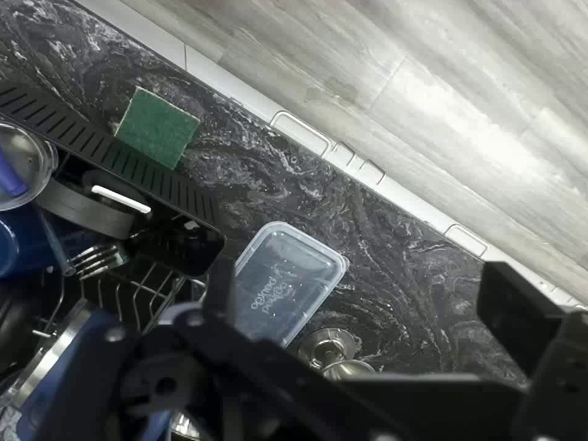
**Distance of the fork at [99, 260] from the lens (cm)?**
40.4

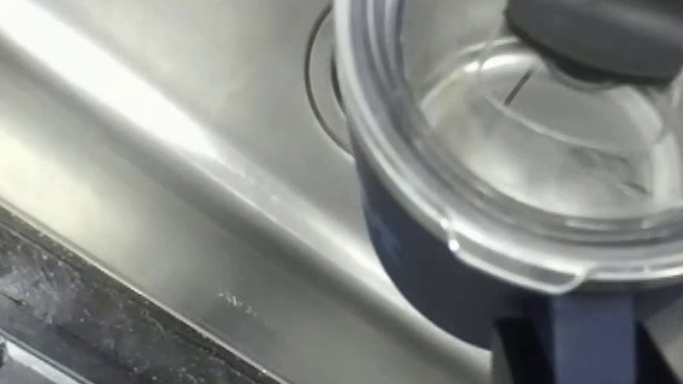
**Distance of pixel [419, 212] from the lens (cm)?**
13.9

